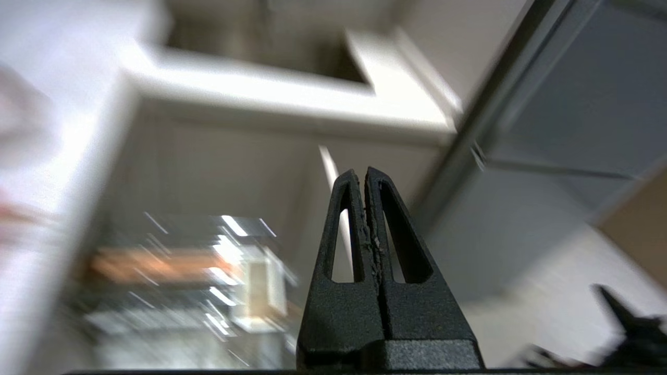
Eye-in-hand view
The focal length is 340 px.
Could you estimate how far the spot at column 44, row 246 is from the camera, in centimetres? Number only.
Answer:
33.9
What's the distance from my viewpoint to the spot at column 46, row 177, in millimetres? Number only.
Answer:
398
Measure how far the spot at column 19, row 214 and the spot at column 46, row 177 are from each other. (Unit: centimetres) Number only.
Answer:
6.0
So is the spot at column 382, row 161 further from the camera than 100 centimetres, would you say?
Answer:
no
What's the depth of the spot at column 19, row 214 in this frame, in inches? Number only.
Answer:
14.0
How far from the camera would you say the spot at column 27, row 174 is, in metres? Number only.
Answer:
0.395
